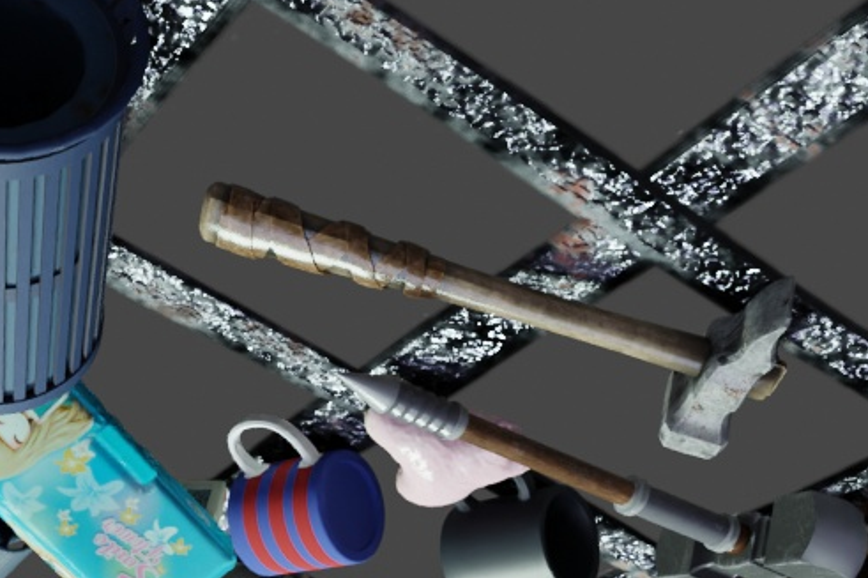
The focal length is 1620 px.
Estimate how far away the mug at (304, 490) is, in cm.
106.4
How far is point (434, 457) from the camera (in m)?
0.959
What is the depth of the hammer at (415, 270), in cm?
86.3
